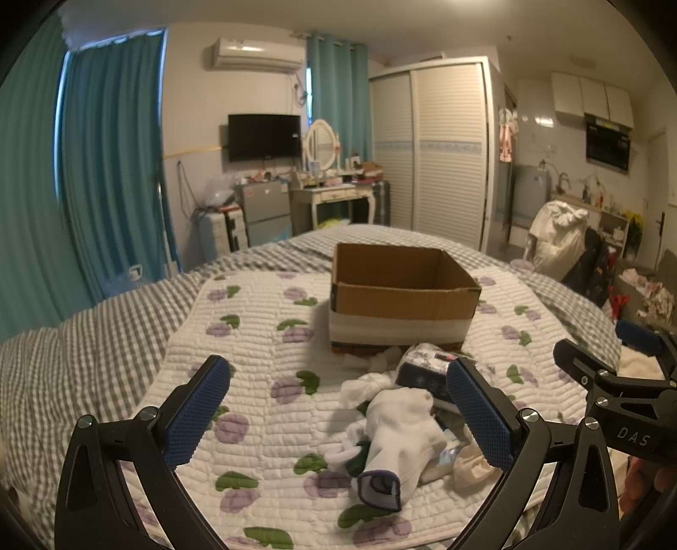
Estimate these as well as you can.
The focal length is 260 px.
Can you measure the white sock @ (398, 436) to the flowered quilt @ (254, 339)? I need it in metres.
The distance is about 0.284 meters.
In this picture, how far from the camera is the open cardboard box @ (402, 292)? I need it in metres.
About 0.325 meters.
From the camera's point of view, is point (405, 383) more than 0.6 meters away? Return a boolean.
False
